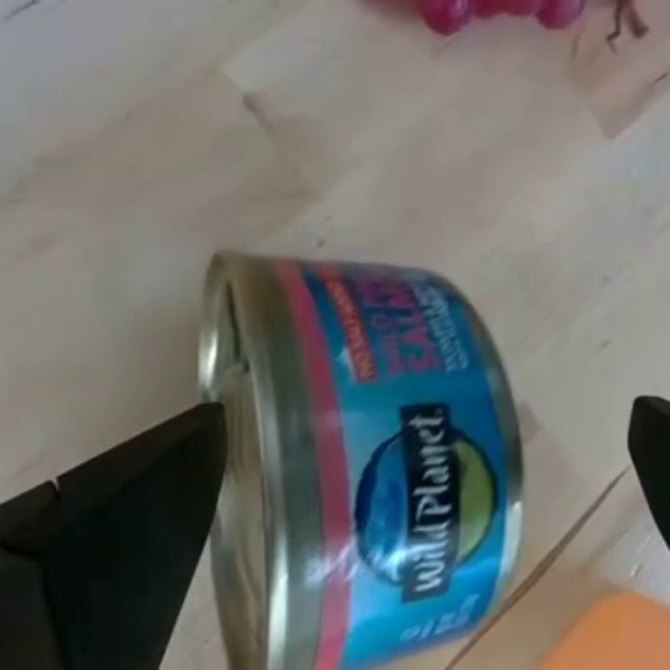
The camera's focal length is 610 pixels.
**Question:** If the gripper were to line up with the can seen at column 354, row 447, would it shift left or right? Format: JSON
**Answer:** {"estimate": "left"}

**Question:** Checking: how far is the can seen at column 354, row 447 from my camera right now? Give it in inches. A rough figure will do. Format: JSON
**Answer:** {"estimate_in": 3}

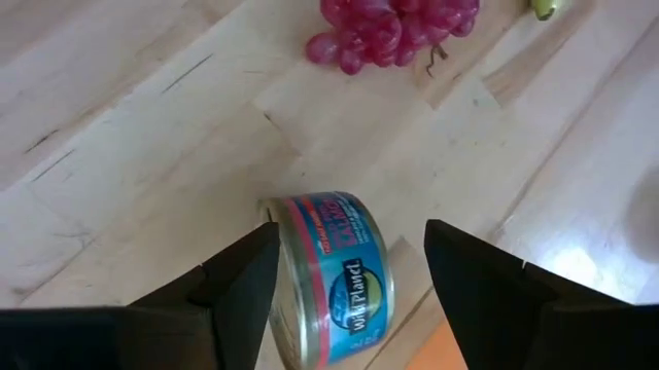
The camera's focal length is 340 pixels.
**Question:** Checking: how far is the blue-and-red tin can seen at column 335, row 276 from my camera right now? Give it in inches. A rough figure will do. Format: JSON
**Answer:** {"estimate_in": 5}

